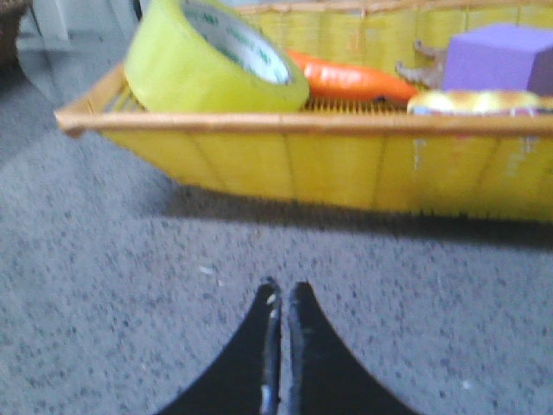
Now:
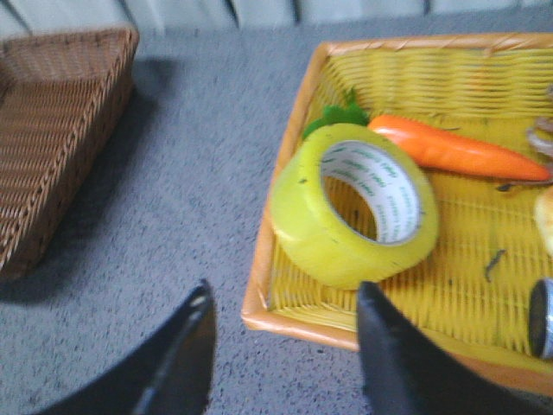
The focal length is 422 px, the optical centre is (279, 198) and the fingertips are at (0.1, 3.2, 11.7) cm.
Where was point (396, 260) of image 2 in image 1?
[258, 83]
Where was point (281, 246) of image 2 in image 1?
[129, 87]
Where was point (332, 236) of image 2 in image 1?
[183, 35]
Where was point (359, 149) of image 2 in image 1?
[231, 27]
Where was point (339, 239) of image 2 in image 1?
[190, 36]
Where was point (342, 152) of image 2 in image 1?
[216, 29]
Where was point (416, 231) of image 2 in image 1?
[285, 83]
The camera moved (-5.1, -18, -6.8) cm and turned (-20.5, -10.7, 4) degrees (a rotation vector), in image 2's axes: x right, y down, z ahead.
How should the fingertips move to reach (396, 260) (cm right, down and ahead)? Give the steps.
In image 1: (258, 83)
Lens distortion: small
Corrected for the turn = (258, 83) rotated by (20.5, 10.7, -4) degrees = (326, -108)
Shift in y = -108 - 260 = -368 px
Pixels from centre = -108 - 198 = -306 px
Depth = (focal length * move down - pixels from centre * move ahead) / shift = (422 * (-18) - (-306) * (-6.8)) / (-368) = (-7596 - 2080.8) / (-368) = -9676.8 / (-368) = 26.3 cm
Right of the camera = (x - centre x) * depth / focal length = (396 - 279) * 26.3 / 422 = 7.3 cm
Down from the camera = (y - centre y) * depth / focal length = (260 - 198) * 26.3 / 422 = 3.9 cm
Offset = (right, down, depth) - fingertips = (7.3, 3.9, 26.3) - (0.1, 3.2, 11.7) = (7.2, 0.7, 14.6) cm
Is that point where the fingertips would close? no
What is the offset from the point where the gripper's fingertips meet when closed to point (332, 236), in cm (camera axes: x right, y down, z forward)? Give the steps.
In image 1: (183, 35)
Lens distortion: small
Corrected for the turn = (183, 35) rotated by (20.5, 10.7, -4) degrees = (232, -161)
Shift in y = -161 - 236 = -397 px
Pixels from centre = -161 - 198 = -359 px
Depth = (focal length * move down - pixels from centre * move ahead) / shift = (422 * (-18) - (-359) * (-6.8)) / (-397) = (-7596 - 2441.2) / (-397) = -10037.2 / (-397) = 25.3 cm
Right of the camera = (x - centre x) * depth / focal length = (332 - 279) * 25.3 / 422 = 3.2 cm
Down from the camera = (y - centre y) * depth / focal length = (236 - 198) * 25.3 / 422 = 2.3 cm
Offset = (right, down, depth) - fingertips = (3.2, 2.3, 25.3) - (0.1, 3.2, 11.7) = (3.1, -0.9, 13.6) cm
Is that point where the fingertips would close? no
